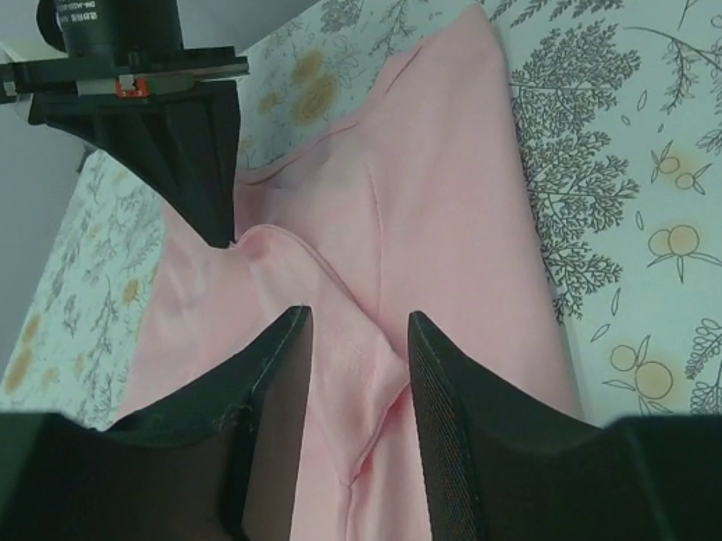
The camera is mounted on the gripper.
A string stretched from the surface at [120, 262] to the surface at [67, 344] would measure 0.078 meters.
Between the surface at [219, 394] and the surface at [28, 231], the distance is 0.580 meters.
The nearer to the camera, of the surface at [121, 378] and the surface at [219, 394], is the surface at [219, 394].
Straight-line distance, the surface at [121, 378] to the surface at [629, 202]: 0.320 meters.
